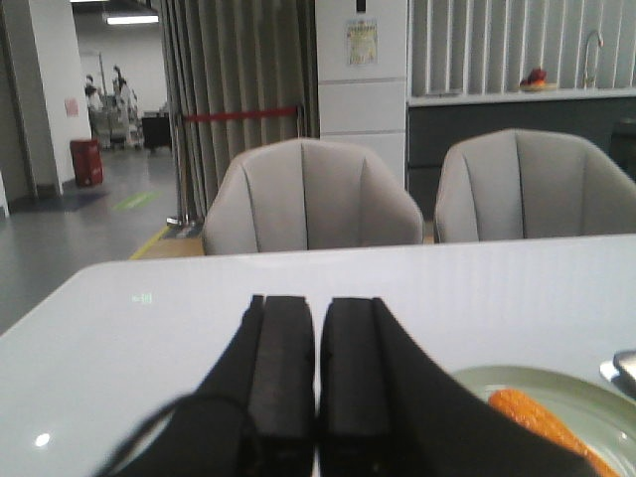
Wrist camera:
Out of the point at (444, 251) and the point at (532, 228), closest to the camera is the point at (444, 251).
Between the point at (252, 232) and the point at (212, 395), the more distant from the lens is the point at (252, 232).
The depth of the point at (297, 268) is 80.4cm.
